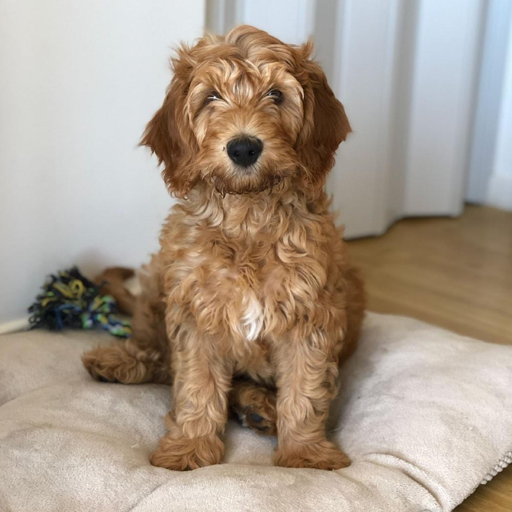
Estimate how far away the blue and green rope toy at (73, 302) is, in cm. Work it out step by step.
Opposite edges: (28, 312), (130, 323)
True size ≈ 13.8 cm
Size in pixels = √((130 - 28)² + (323 - 312)²) = 103 px
Focal length ≈ 660 px
Depth = focal length · true size / size in pixels = 660 · 13.8 / 103 = 88.4 cm
